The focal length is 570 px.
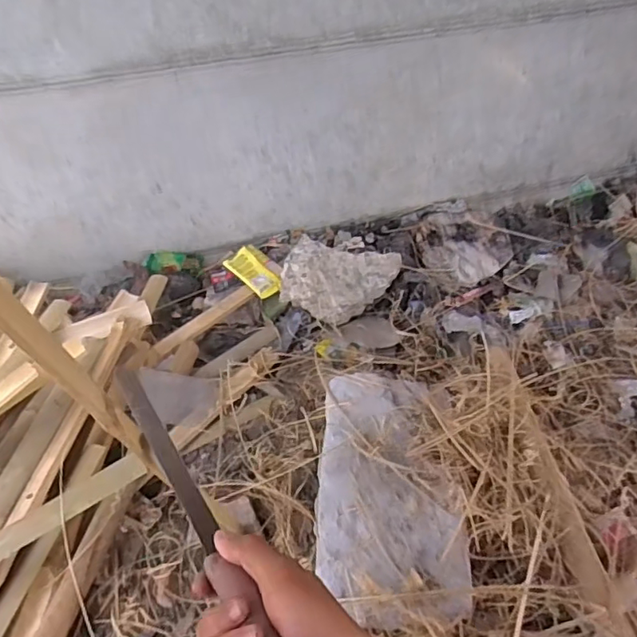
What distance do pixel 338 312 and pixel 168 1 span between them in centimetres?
58.8

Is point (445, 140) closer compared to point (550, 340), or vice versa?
point (550, 340)

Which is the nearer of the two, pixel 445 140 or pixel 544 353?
pixel 544 353

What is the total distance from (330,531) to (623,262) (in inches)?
33.99

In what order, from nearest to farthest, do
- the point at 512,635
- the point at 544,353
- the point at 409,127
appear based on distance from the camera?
the point at 512,635, the point at 544,353, the point at 409,127

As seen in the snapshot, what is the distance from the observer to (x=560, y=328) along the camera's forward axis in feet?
3.555

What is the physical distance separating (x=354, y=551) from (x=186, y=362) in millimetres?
456

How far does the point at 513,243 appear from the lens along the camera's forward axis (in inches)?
49.90

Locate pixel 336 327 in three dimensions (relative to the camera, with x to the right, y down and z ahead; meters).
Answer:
(0.035, 0.018, 1.102)

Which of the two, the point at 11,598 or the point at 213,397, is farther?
the point at 213,397

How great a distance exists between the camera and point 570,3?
1052 millimetres

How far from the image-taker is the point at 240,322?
1.143m

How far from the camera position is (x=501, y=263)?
122.7 centimetres

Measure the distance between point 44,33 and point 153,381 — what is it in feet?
1.844

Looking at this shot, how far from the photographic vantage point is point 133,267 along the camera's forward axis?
45.95 inches

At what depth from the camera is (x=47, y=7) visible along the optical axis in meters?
0.845

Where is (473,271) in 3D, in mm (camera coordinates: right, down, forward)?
(319, -98, 1164)

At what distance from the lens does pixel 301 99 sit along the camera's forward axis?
3.452ft

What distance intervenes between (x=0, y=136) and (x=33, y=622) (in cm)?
75.3

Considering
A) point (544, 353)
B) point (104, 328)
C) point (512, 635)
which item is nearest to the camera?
point (512, 635)

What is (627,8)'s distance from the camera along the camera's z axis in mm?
1101

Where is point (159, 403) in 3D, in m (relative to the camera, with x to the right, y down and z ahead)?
(-0.253, 0.135, 0.899)

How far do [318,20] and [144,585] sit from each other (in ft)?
3.034
